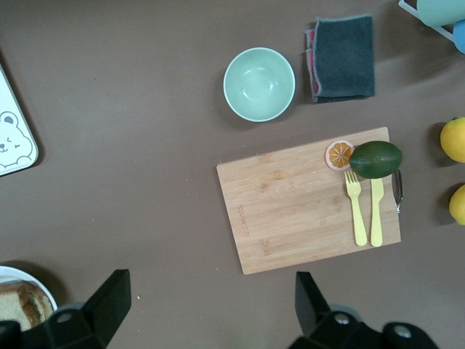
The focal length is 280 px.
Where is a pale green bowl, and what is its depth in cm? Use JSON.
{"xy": [259, 83], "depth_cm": 50.9}
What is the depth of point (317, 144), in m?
0.529
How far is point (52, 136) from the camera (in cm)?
54.7
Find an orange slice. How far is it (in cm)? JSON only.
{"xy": [338, 154], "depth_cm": 52.7}
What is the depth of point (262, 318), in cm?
62.1
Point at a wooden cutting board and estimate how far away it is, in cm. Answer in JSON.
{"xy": [289, 211], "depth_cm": 55.5}
